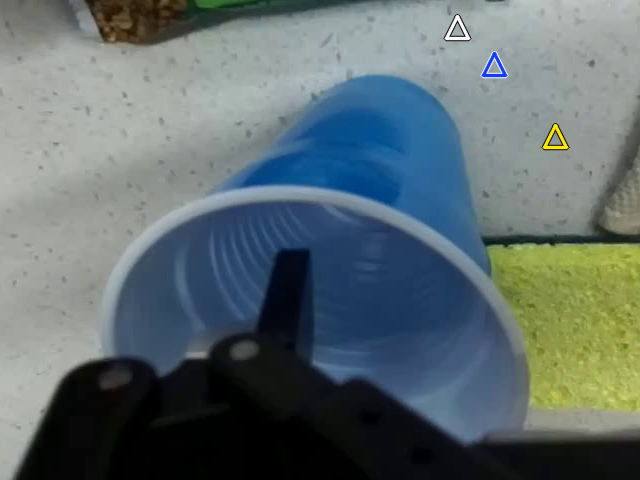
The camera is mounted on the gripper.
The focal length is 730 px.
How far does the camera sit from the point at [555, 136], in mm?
241 millimetres
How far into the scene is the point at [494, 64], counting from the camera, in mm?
232 millimetres
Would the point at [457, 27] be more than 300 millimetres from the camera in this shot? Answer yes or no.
no
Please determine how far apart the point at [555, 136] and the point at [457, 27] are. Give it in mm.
50 millimetres
